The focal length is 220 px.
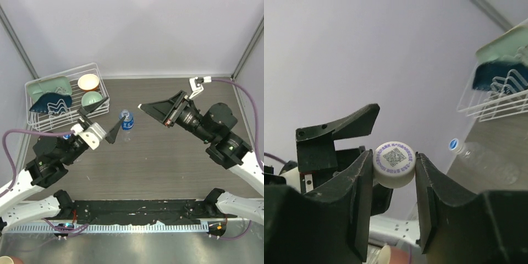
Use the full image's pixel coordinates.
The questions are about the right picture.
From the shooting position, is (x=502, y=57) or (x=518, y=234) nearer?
(x=518, y=234)

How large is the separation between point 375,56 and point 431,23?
0.24 meters

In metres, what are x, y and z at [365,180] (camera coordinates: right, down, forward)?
(-0.013, 0.021, 0.094)

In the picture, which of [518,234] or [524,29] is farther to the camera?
[524,29]

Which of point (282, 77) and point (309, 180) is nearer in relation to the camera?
point (309, 180)

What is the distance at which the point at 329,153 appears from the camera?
0.911 feet

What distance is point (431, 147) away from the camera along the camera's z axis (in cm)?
87.0

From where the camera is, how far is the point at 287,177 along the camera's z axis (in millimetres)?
280

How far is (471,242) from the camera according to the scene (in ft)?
0.09

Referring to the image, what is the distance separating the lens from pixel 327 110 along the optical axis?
0.73 m

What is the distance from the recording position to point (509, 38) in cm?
66.7

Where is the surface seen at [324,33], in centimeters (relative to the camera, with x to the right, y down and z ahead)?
(-22.8, -31.4, 68.3)

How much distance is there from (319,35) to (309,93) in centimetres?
18.5

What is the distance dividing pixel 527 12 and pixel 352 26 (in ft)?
2.00

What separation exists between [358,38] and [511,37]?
1.599ft

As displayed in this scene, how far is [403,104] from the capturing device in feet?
2.63

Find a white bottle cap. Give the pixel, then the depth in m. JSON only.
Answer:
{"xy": [394, 162], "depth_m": 0.139}

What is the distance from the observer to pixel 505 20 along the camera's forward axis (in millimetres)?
824
